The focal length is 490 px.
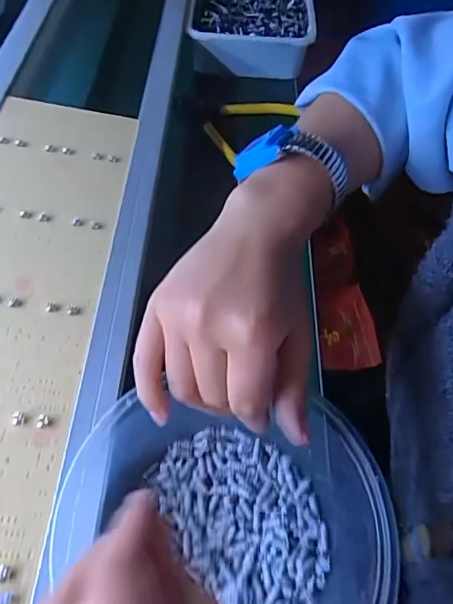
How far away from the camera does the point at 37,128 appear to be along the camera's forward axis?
1.220 ft

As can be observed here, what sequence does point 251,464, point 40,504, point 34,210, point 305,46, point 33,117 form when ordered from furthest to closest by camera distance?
point 305,46, point 33,117, point 34,210, point 251,464, point 40,504

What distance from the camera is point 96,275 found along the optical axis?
317mm

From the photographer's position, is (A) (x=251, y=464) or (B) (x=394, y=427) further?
(B) (x=394, y=427)

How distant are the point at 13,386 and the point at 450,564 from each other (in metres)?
0.233

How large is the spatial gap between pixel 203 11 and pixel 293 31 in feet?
0.381

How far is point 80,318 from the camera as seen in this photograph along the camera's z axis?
0.299 metres

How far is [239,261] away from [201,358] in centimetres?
4.9

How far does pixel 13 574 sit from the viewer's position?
0.752 ft

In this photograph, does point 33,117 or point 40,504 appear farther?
point 33,117

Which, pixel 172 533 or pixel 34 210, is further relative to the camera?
pixel 34 210

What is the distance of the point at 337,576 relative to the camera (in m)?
0.253

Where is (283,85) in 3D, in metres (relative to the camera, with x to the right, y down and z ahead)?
(0.065, -0.249, 0.544)

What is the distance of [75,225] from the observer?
0.333m

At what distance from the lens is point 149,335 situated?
24.0 cm

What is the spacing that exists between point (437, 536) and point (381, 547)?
4.0 centimetres

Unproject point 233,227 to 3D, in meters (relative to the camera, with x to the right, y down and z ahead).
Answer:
(0.004, -0.039, 0.254)

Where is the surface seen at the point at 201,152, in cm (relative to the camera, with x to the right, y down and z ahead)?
(-2.8, -16.8, 53.9)

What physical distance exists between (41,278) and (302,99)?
226 mm

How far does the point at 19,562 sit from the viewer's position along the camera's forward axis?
232 mm

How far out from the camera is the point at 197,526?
27.1 cm

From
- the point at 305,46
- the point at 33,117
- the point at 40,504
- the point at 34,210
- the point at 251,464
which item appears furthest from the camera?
the point at 305,46

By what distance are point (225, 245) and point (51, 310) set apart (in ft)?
0.405
